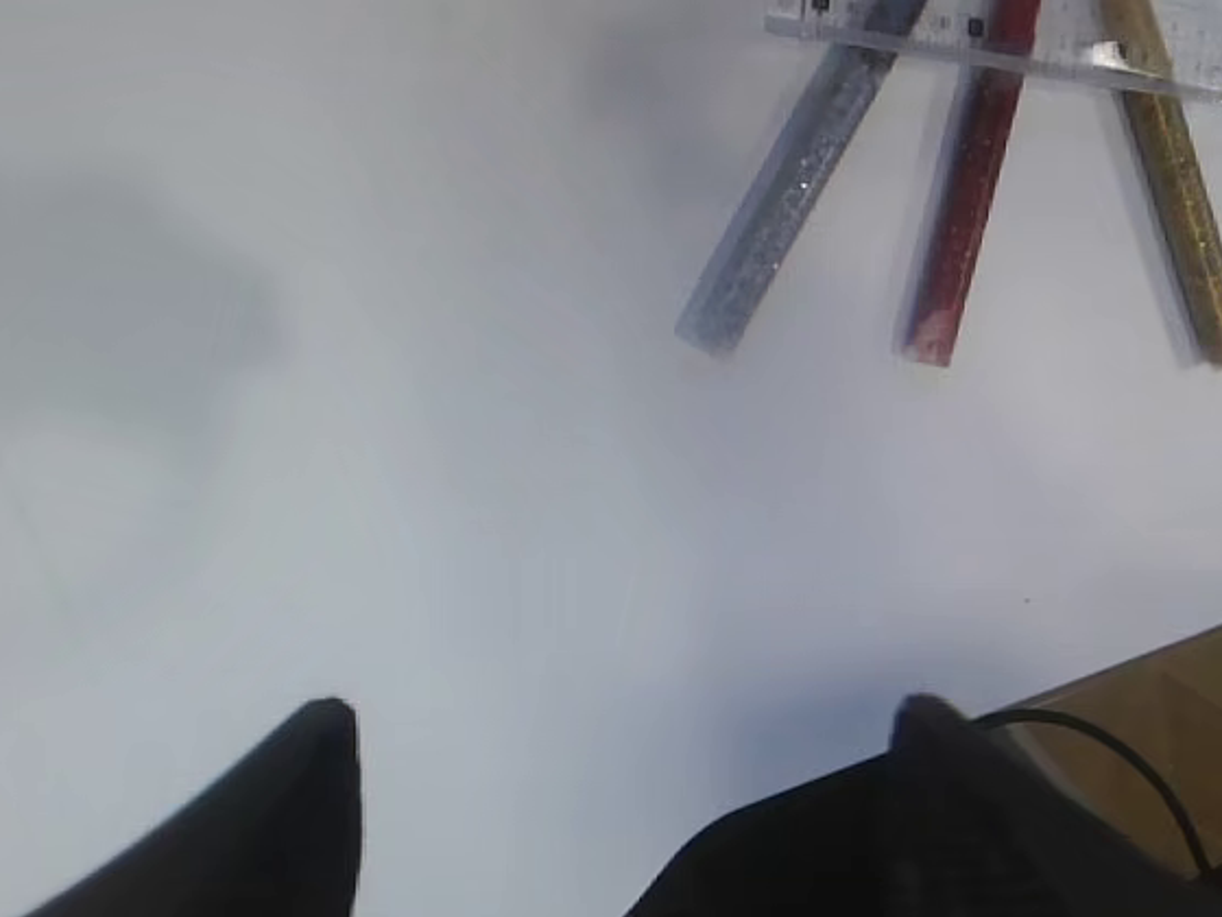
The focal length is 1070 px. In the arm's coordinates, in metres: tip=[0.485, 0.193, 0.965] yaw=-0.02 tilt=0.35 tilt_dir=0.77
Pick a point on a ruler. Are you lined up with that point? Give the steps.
Ruler: pixel (1212, 44)
Going straight down, the gripper lands at: (449, 514)
Gap right in the picture ~ 0.253 m
Gap up in the picture ~ 0.148 m
Picture right, in the arm's axes = (cos(yaw), sin(yaw)) = (cos(-0.02), sin(-0.02)) = (1.000, -0.020)
Picture up, in the arm's axes = (-sin(yaw), cos(yaw)) = (0.020, 1.000)
Move = gap right * picture right + gap up * picture up = 0.253 * (1.000, -0.020) + 0.148 * (0.020, 1.000) = (0.256, 0.143) m
Target = tip + move = (0.485, 0.193) + (0.256, 0.143) = (0.741, 0.336) m
Distance to move = sqrt(0.256**2 + 0.143**2) = 0.293 m
Lined up (within 0.02 m)? 0.293 >= 0.02, so no
